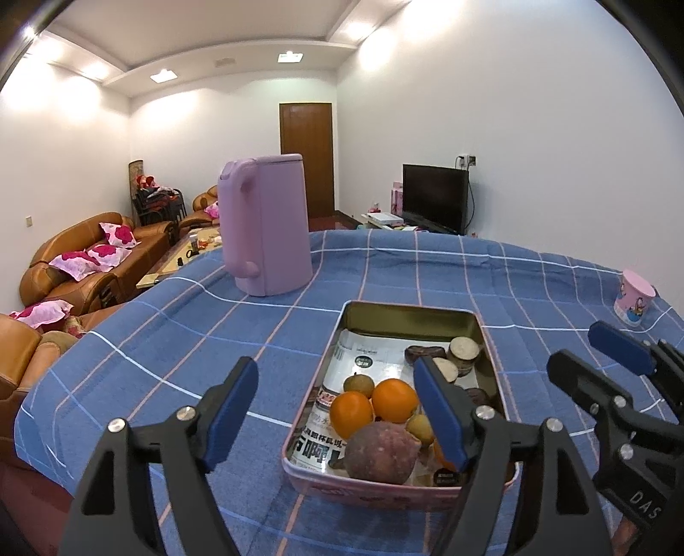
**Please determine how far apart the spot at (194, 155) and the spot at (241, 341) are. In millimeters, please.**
4296

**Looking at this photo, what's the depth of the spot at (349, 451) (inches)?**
5.5

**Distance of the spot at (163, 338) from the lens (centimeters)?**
28.1

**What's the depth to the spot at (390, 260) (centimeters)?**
46.0

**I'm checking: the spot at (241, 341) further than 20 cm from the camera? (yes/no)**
yes

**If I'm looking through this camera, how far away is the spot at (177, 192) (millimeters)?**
3272

